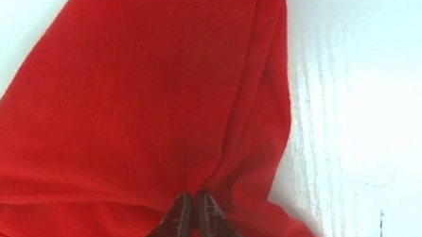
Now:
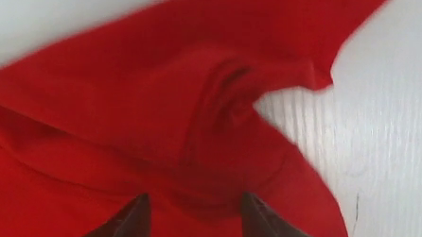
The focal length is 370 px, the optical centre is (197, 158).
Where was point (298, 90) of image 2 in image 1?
moved
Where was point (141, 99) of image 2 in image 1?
[115, 111]
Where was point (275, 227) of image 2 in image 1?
on the gripper
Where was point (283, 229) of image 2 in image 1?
on the gripper
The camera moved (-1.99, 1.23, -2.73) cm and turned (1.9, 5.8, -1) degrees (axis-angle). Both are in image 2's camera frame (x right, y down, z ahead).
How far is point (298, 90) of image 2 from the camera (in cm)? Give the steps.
Match in image 1: it moved, so can't triangulate
Estimated depth ≈ 17.1 cm
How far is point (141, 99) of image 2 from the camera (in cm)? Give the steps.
Match in image 1: (115, 111)
Lens distortion: small
Without the rotation = (115, 111) rotated by (-1.9, -5.8, 1) degrees = (76, 120)
Shift in x = 76 - 141 = -65 px
Pixels from centre = 76 - 197 = -121 px
Depth = (focal length * move right - pixels from centre * move ahead) / shift = (370 * (-1.99) - (-121) * (-2.73)) / (-65) = (-736.3 - 330.33) / (-65) = -1066.63 / (-65) = 16.4 cm
